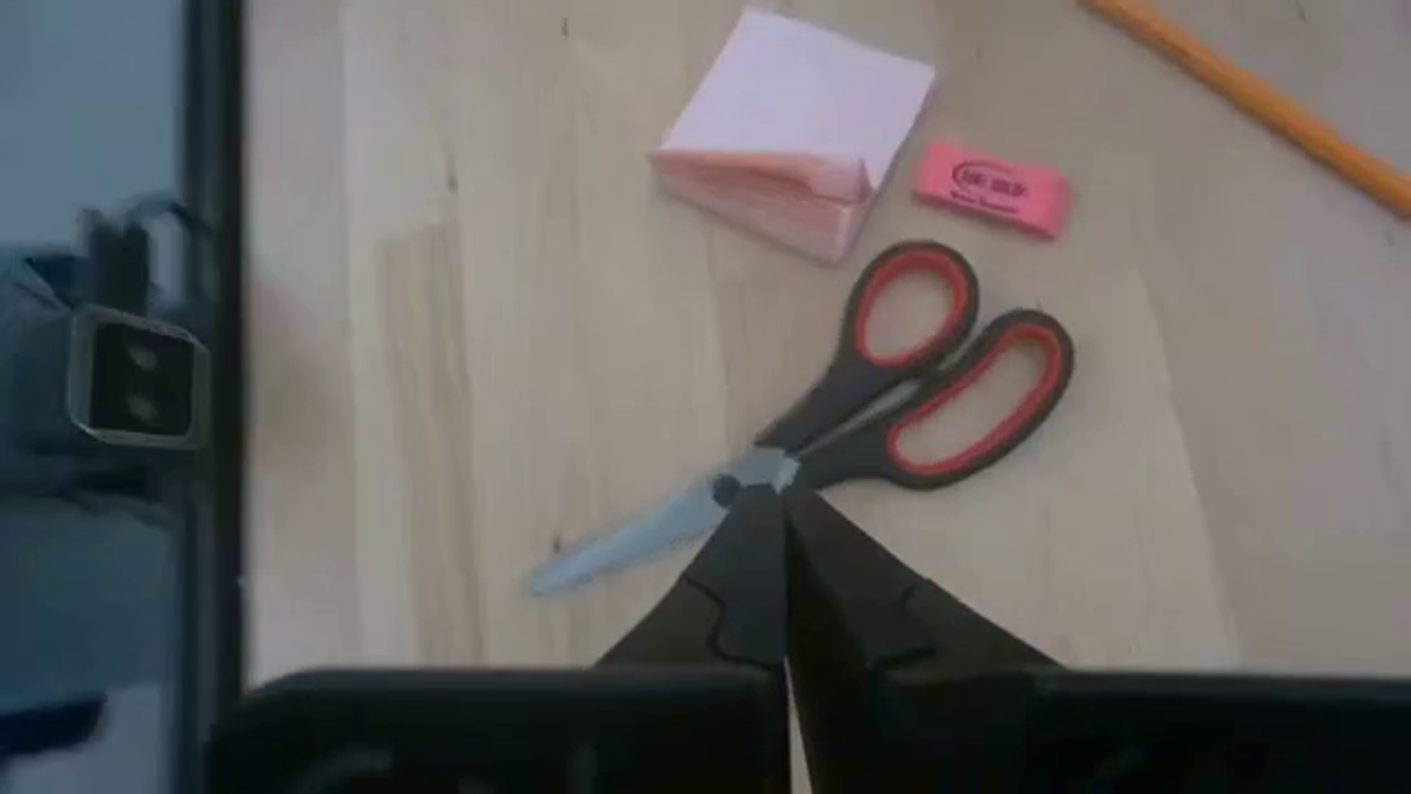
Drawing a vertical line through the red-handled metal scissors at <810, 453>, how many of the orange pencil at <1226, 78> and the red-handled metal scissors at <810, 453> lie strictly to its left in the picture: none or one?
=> none
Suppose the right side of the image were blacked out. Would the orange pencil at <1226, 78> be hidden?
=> yes
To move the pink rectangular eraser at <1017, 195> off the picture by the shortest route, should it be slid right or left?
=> right
